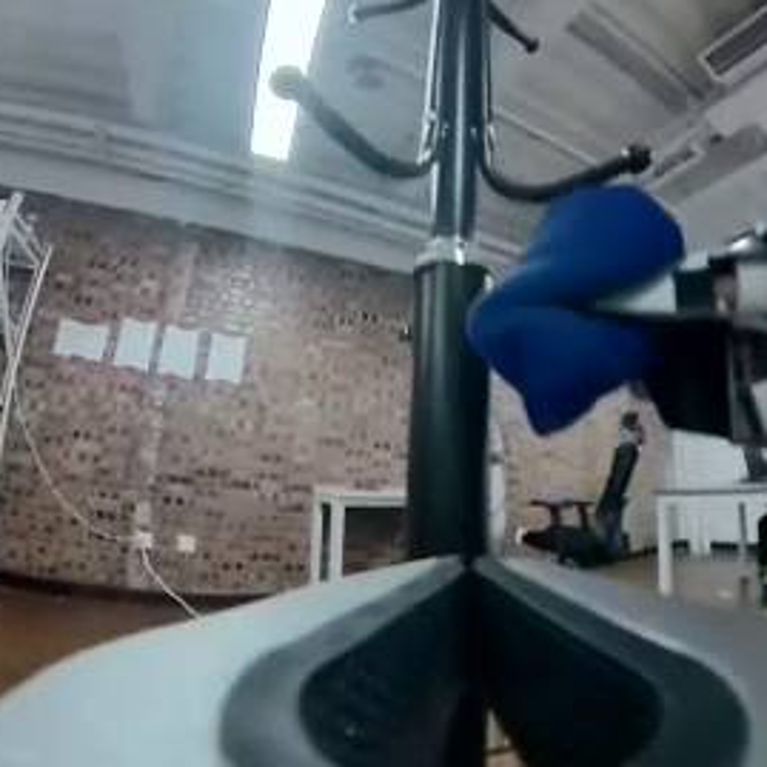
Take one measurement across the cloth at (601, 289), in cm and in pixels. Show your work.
Real span ≈ 11.0 cm
Endpoints: (522, 397), (662, 206)
Apparent span = √((662 - 522)² + (397 - 206)²) = 237 px
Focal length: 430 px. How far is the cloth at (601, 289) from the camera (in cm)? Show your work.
Distance from the camera = focal length · real span / apparent span = 430 · 11.0 / 237 = 20.0 cm
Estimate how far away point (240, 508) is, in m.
2.079
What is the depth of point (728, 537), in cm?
317.5
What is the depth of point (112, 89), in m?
1.882
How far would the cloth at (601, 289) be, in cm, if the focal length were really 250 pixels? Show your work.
Distance from the camera = focal length · real span / apparent span = 250 · 11.0 / 237 = 11.6 cm
